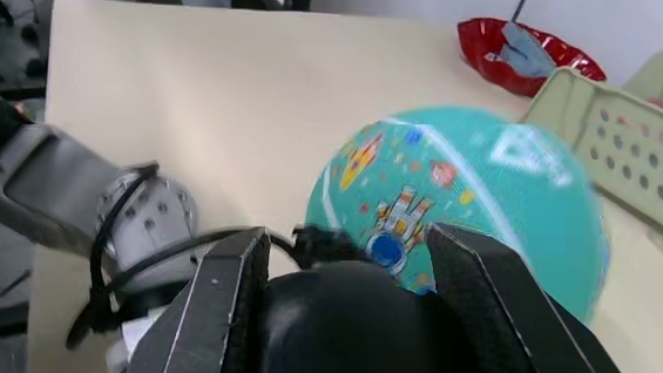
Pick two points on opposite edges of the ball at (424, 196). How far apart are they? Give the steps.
Actual size ≈ 14.6 cm
Edge pixels: (320, 178), (602, 227)
Apparent size = sqrt((602 - 320)^2 + (227 - 178)^2) = 286 px
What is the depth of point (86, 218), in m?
0.254
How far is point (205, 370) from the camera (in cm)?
5.8
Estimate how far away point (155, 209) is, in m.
0.256
